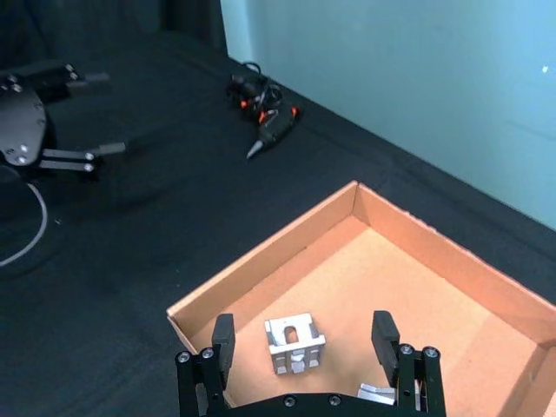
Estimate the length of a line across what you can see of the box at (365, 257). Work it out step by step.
True size ~ 16.1 cm
Opposite edges: (360, 383), (369, 190)
Size in the image = sqrt((369 - 360)**2 + (383 - 190)**2) = 193 px
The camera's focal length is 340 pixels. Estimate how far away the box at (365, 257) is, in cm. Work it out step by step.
Depth = focal length * true size / size in the image = 340 * 16.1 / 193 = 28.4 cm
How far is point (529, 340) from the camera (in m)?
0.26
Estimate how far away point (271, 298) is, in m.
0.28
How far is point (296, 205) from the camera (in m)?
0.35
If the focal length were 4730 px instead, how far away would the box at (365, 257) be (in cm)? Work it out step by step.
Depth = focal length * true size / size in the image = 4730 * 16.1 / 193 = 394.6 cm
